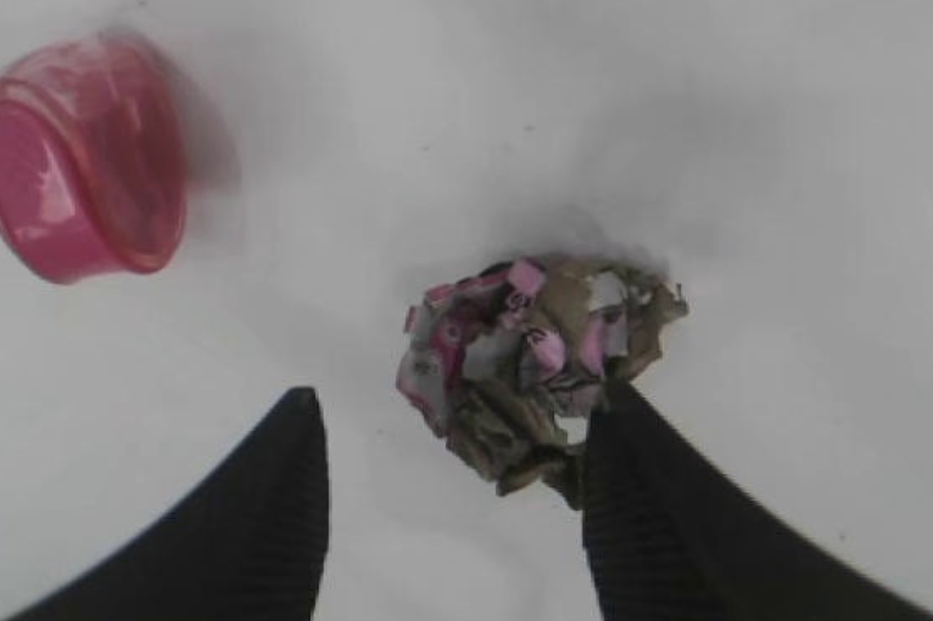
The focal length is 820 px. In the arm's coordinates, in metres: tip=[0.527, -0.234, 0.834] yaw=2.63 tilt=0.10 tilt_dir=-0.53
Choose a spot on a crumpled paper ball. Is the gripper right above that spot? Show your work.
Crumpled paper ball: at (531, 353)
Where the gripper would land: (463, 305)
Offset right in the picture ≈ 0.013 m
Offset up in the picture ≈ -0.009 m
Picture right, in the arm's axes = (cos(yaw), sin(yaw)) = (cos(2.63), sin(2.63)) = (-0.872, 0.490)
Picture up, in the arm's axes = (-sin(yaw), cos(yaw)) = (-0.490, -0.872)
Move = offset right × picture right + offset up × picture up = 0.013 × (-0.872, 0.490) + (-0.009) × (-0.490, -0.872) = (-0.007, 0.014) m
Target = tip + move = (0.527, -0.234) + (-0.007, 0.014) = (0.520, -0.220) m
Length of the move = √((-0.007)² + 0.014²) = 0.016 m
Lined up (within 0.02 m)? 0.016 < 0.02, so yes
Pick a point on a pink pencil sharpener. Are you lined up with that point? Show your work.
Pink pencil sharpener: at (77, 176)
Where the gripper would land: (463, 305)
Offset right in the picture ≈ -0.058 m
Offset up in the picture ≈ 0.029 m
Picture right, in the arm's axes = (cos(yaw), sin(yaw)) = (cos(2.63), sin(2.63)) = (-0.872, 0.490)
Picture up, in the arm's axes = (-sin(yaw), cos(yaw)) = (-0.490, -0.872)
Move = offset right × picture right + offset up × picture up = -0.058 × (-0.872, 0.490) + 0.029 × (-0.490, -0.872) = (0.036, -0.054) m
Target = tip + move = (0.527, -0.234) + (0.036, -0.054) = (0.563, -0.288) m
Length of the move = √(0.036² + (-0.054)²) = 0.065 m
Lined up (within 0.02 m)? 0.065 ≥ 0.02, so no
